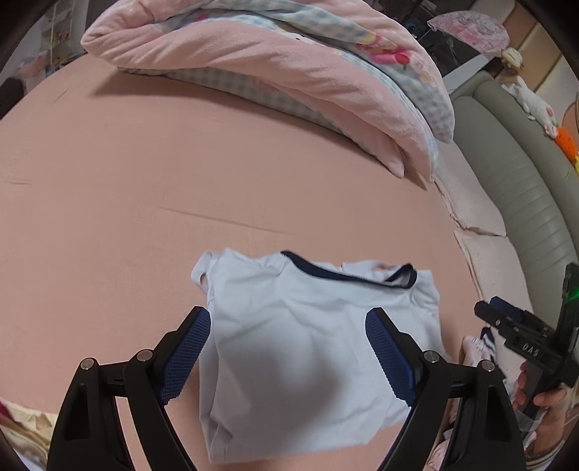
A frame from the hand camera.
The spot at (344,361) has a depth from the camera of 228 mm.
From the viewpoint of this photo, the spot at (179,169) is 295 mm away.
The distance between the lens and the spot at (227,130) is 373 mm.
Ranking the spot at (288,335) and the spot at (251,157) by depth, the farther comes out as the spot at (251,157).
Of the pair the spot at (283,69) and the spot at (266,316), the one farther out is the spot at (283,69).
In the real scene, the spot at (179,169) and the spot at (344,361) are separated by 342 mm, point to point.
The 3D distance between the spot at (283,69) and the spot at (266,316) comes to 399 mm.
